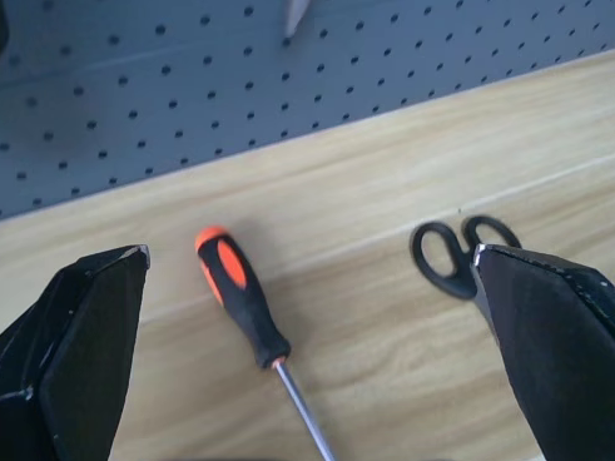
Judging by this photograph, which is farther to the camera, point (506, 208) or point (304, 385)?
point (506, 208)

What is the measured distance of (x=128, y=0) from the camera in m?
0.22

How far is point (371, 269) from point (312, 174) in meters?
0.08

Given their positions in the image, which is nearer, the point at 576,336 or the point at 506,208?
the point at 576,336

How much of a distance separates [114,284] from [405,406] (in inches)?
7.77

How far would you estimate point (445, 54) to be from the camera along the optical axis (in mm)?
347

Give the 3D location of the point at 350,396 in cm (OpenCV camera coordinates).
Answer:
(2.1, 8.2, 24.7)

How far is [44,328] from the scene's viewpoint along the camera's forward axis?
0.07 meters

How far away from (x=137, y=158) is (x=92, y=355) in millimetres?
246

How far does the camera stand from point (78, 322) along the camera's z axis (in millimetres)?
69

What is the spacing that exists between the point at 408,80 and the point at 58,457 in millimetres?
336

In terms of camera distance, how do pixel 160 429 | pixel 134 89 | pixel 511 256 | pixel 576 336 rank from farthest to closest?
1. pixel 134 89
2. pixel 160 429
3. pixel 511 256
4. pixel 576 336

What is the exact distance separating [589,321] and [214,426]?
0.643ft

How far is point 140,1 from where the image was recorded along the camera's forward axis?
0.23m

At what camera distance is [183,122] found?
0.29 metres

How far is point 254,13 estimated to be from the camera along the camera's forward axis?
25.6 centimetres

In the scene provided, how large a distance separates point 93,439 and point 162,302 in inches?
7.89

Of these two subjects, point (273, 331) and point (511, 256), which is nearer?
point (511, 256)

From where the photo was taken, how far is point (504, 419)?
0.25 metres

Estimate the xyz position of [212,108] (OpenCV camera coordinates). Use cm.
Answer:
(-5.8, -7.4, 29.3)

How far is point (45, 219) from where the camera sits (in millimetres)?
296

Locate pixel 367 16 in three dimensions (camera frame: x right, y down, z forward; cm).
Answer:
(3.5, -12.6, 29.1)

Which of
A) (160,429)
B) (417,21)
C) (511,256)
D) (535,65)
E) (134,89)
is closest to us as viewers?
(511,256)
